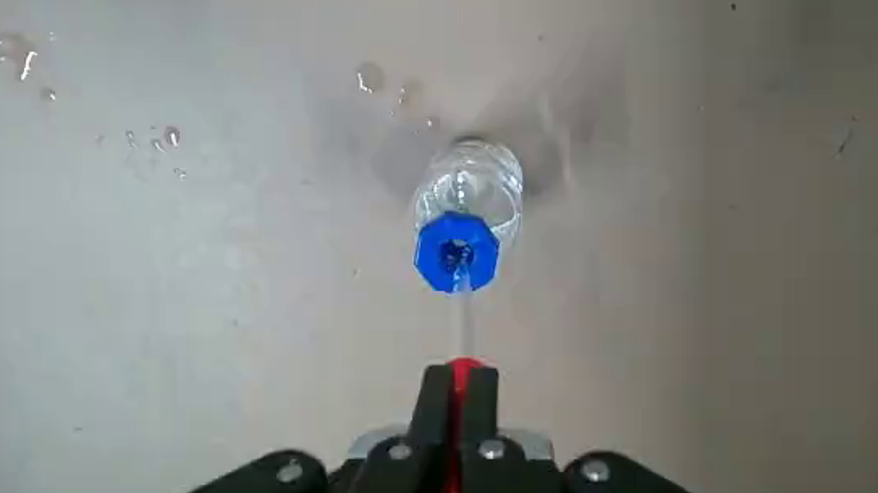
Query: How much up or down, in gripper terms, separates the jaws' aim from the bottle? A rough figure will do.
Result: Up 31 millimetres
Query: What depth would a depth sensor at the camera report for the bottle? A rough figure will do.
Result: Roughly 285 millimetres
